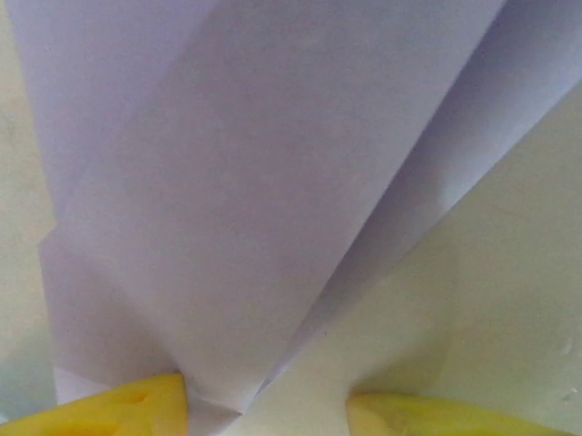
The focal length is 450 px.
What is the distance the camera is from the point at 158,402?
0.246 feet

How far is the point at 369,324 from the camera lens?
0.070 metres

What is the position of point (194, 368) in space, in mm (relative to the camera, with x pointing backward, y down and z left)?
(-90, 31, 20)

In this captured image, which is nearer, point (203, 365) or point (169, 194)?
point (169, 194)

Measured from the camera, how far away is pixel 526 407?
0.068 meters

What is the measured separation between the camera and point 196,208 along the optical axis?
0.068 m

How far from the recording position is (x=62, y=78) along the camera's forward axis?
0.064 m

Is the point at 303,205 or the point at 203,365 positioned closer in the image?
the point at 303,205

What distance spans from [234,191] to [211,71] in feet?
0.055

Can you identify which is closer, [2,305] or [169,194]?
[169,194]

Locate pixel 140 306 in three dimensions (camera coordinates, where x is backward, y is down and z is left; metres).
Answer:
(-0.086, 0.017, 0.030)

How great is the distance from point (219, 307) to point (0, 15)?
2.18 inches

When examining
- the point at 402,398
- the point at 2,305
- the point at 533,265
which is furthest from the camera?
the point at 2,305

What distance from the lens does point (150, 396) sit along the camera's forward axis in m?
0.077

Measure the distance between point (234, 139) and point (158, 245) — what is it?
0.088ft

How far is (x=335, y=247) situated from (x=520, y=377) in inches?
1.33

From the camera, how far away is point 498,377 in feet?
0.221

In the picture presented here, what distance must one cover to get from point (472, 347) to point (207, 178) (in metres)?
0.046

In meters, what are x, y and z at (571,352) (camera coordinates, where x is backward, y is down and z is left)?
(-0.061, 0.019, -0.039)

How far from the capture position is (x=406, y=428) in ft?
0.232

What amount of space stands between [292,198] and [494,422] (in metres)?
0.049

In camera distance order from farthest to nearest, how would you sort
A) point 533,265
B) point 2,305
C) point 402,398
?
point 2,305 > point 402,398 > point 533,265

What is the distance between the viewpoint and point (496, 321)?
62 millimetres
